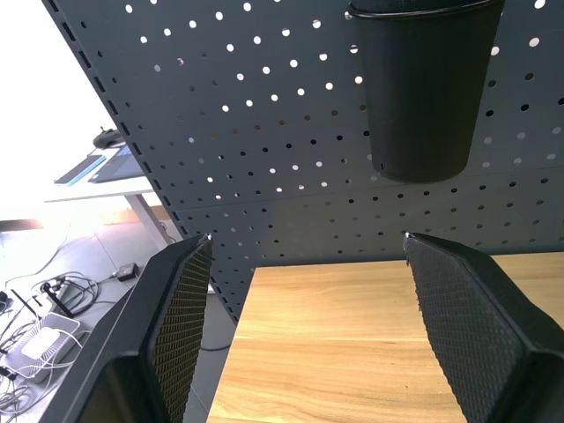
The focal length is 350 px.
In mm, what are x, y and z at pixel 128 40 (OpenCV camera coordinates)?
(-129, -143, 285)

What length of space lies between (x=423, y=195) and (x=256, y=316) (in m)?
0.223

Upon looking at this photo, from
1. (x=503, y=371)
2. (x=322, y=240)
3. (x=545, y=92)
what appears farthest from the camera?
(x=322, y=240)

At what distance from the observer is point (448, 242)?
8.8 centimetres

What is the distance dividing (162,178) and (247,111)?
140mm

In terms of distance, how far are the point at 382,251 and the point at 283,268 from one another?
0.124 meters

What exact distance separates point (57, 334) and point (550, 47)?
1.763 m

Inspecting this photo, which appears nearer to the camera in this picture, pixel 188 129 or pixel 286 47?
pixel 286 47

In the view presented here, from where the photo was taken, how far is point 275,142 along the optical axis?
32.5cm

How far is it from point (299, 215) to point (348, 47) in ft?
0.607

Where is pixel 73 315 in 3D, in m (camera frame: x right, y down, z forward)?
(-0.900, 0.444, 1.473)

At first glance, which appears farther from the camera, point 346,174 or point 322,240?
point 322,240

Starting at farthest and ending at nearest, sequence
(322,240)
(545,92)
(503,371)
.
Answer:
(322,240), (545,92), (503,371)

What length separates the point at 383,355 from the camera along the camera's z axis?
319mm

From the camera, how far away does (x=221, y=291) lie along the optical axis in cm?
52.6

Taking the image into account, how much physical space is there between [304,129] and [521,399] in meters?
0.272

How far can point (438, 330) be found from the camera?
85 millimetres

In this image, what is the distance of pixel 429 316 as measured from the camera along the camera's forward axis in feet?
0.296

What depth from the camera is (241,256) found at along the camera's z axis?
1.492ft

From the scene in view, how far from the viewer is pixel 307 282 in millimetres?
412

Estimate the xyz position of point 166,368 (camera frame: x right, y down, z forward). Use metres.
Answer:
(-0.022, 0.030, 0.065)

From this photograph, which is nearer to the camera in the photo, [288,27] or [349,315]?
[288,27]

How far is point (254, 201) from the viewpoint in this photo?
38.6cm
